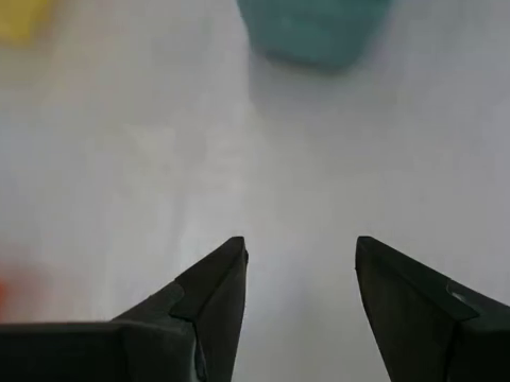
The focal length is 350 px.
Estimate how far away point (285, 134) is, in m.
0.220
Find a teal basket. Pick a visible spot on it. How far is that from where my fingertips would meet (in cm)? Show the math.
Where the fingertips would meet: pixel (300, 255), depth ≈ 11.0 cm
Teal basket: pixel (313, 32), depth ≈ 20.6 cm
Forward = object depth − fingertip depth = 20.6 − 11.0 = 9.6 cm
Right of the fingertips ≈ 1.7 cm
Down from the fingertips ≈ -11.7 cm
Straight-line distance = √(forward² + right² + down²) = √(9.6² + 1.7² + (-11.7)²) = 15.2 cm
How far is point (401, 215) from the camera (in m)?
0.198
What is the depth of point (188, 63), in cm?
24.4
